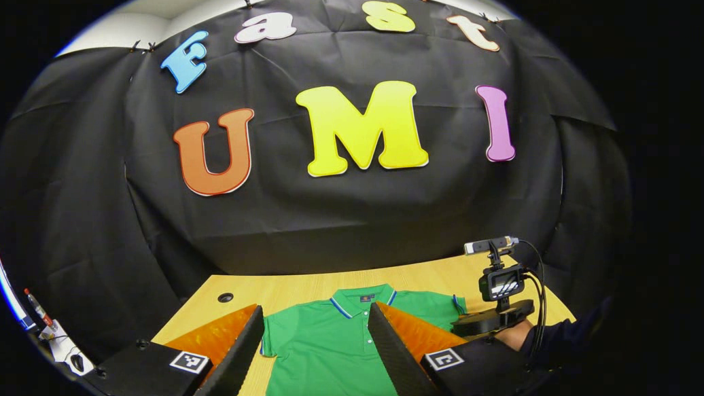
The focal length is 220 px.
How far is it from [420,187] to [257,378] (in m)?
0.664

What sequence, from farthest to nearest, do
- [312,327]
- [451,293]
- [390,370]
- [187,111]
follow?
[187,111]
[451,293]
[312,327]
[390,370]

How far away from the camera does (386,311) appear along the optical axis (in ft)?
0.406

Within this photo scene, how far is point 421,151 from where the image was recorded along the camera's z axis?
0.597 m

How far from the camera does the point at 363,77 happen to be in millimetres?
565

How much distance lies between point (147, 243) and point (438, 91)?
3.894ft

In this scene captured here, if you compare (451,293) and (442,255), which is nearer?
(451,293)

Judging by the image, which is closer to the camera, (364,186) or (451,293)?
(451,293)

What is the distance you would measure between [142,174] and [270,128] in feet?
1.687

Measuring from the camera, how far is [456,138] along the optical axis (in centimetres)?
59.8

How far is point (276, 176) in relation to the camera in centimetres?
60.7

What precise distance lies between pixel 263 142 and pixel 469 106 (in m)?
0.670

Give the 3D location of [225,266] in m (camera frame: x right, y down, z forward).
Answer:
(-0.452, 0.275, 0.647)

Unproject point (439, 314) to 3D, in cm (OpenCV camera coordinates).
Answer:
(21.3, 28.8, 40.1)

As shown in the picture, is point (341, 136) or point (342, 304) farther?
point (341, 136)

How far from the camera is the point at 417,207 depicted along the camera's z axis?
0.618m

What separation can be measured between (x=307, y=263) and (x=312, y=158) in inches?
14.75

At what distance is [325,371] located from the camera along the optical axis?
0.266 m

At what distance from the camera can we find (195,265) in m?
0.641

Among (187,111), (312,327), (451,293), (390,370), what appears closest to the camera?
(390,370)

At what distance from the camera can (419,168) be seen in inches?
23.82

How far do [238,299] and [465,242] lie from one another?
759 millimetres

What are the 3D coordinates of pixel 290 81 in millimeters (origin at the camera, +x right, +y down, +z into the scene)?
(-170, -419, 566)
